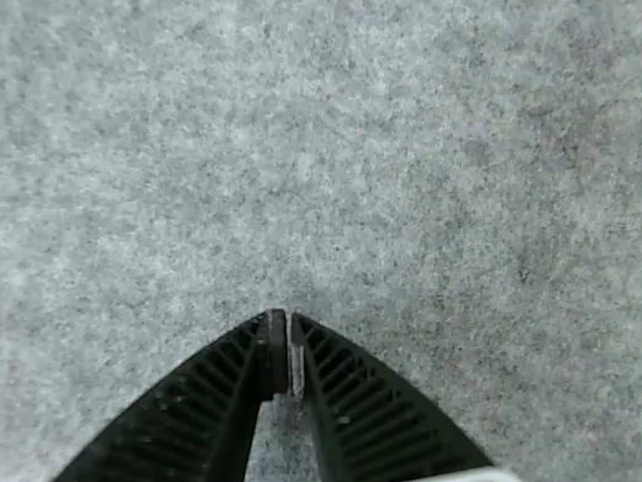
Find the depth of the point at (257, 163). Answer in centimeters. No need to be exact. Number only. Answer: 14
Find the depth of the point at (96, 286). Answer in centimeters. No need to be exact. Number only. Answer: 14
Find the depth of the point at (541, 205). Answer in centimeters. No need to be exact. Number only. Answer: 14
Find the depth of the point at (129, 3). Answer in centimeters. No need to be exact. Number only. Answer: 14
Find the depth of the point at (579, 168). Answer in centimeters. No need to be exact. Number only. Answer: 14
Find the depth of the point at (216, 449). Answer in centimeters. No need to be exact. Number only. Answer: 9
